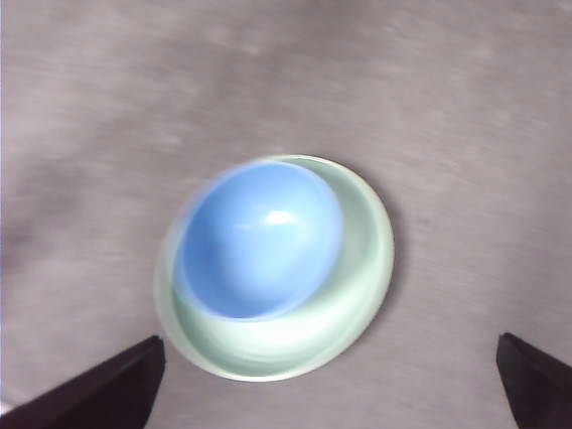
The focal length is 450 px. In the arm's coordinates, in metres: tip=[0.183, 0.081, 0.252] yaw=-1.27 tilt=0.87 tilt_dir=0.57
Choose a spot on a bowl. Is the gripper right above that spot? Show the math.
Bowl: at (263, 241)
Going straight down, the gripper lands at: (427, 421)
Offset right in the picture: about -0.133 m
Offset up in the picture: about 0.153 m
Picture right, in the arm's axes = (cos(yaw), sin(yaw)) = (cos(-1.27), sin(-1.27)) = (0.296, -0.955)
Picture up, in the arm's axes = (-sin(yaw), cos(yaw)) = (0.955, 0.296)
Move = offset right * picture right + offset up * picture up = -0.133 * (0.296, -0.955) + 0.153 * (0.955, 0.296) = (0.107, 0.172) m
New position = tip + move = (0.183, 0.081) + (0.107, 0.172) = (0.290, 0.253) m
Length of the move = sqrt(0.107^2 + 0.172^2) = 0.203 m
Lined up (within 0.02 m)? 0.203 >= 0.02, so no
